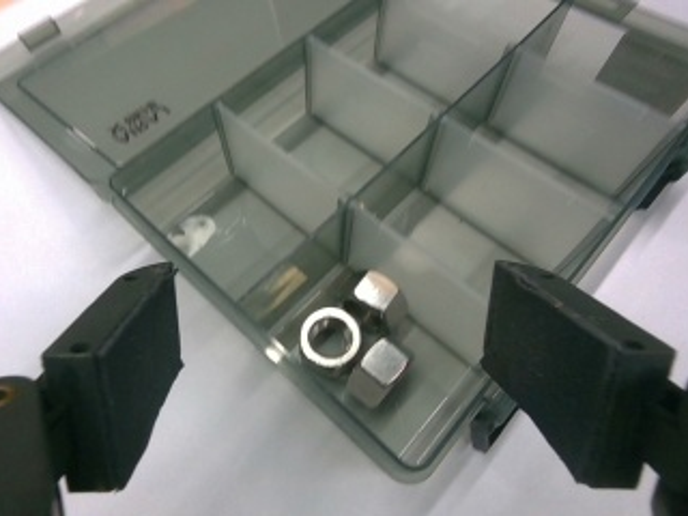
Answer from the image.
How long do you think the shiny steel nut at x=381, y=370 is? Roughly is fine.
21 millimeters
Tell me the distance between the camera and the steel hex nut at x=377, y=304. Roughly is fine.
152 millimeters
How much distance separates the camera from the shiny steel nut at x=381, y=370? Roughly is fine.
141 millimeters
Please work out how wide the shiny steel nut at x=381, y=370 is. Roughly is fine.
11 millimeters
